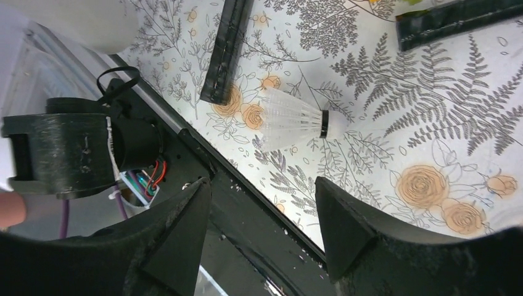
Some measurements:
- the thin black strap at (x=124, y=87) offset left or right of the fingertips (millimetres; count right as positive): -169
- the shuttlecock at (x=296, y=123) forward distance from tips along the gripper's axis (millimetres): 114
- side offset from the fingertips to the shuttlecock at (x=296, y=123) (millimetres; count right as positive): 34
- fingertip approach offset of the thin black strap at (x=124, y=87) (millimetres): 182
